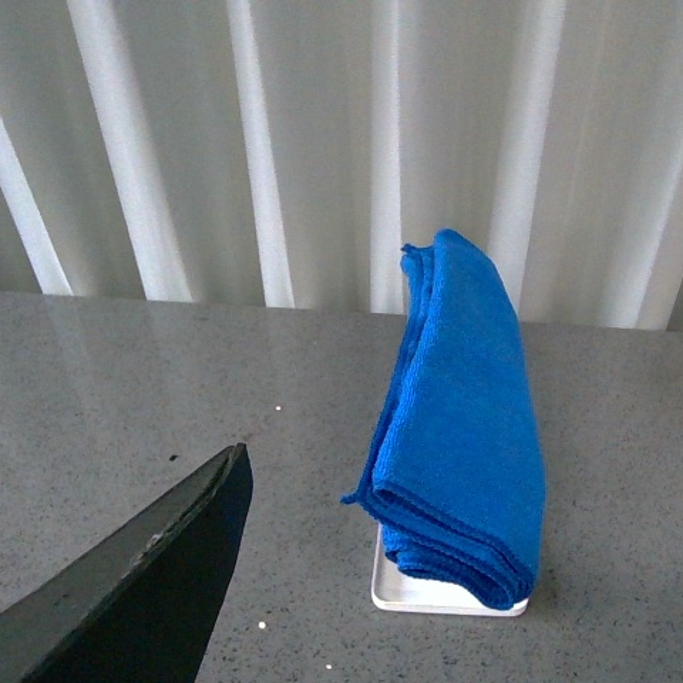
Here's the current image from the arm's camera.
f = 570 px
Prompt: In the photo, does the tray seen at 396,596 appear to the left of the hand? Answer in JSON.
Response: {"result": true}

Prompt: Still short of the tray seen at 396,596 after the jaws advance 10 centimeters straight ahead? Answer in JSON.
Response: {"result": true}

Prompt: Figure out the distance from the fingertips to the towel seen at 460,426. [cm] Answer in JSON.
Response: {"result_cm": 22.1}

